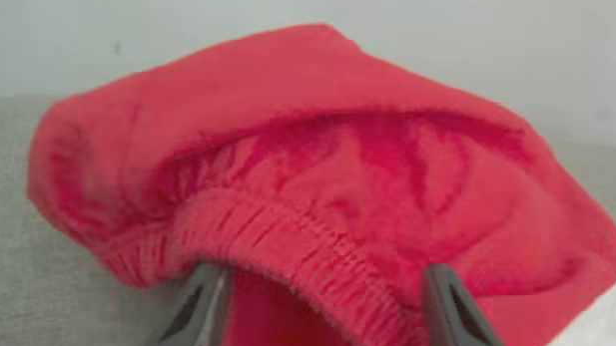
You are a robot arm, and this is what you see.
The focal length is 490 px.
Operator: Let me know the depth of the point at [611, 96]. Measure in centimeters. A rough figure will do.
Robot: Somewhere near 72cm.
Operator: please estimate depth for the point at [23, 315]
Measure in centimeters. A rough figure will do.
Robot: 14cm, roughly.
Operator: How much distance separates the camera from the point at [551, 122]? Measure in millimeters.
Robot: I'd estimate 722mm.
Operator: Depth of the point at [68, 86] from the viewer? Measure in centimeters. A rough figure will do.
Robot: Close to 49cm.
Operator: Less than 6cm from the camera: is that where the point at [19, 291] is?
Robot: No
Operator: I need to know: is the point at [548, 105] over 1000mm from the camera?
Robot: No
